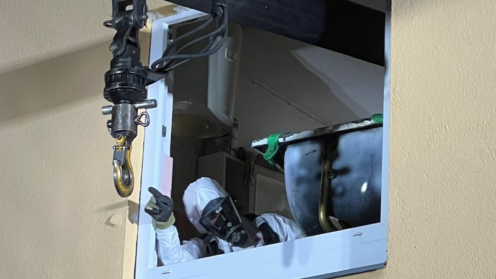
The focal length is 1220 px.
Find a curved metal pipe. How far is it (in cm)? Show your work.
Position in the image: (323, 201)
Edge pixels: (323, 160), (328, 232)
Apparent span = √((328 − 323)² + (232 − 160)²) = 72 px
Actual span ≈ 27.9 cm
Distance from the camera = focal length × actual span ÷ apparent span = 1220 × 27.9 ÷ 72 = 472.8 cm
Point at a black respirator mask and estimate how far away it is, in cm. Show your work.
Position in the image: (226, 222)
Edge pixels: (207, 204), (251, 245)
Apparent span = √((251 − 207)² + (245 − 204)²) = 60 px
Actual span ≈ 24.4 cm
Distance from the camera = focal length × actual span ÷ apparent span = 1220 × 24.4 ÷ 60 = 496.1 cm
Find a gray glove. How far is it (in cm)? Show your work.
Position in the image: (160, 209)
Edge pixels: (151, 187), (167, 227)
Apparent span = √((167 − 151)² + (227 − 187)²) = 43 px
Actual span ≈ 17.2 cm
Distance from the camera = focal length × actual span ÷ apparent span = 1220 × 17.2 ÷ 43 = 488.0 cm
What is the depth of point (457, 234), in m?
4.144
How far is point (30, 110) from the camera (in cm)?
549.6
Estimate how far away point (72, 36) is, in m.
5.465
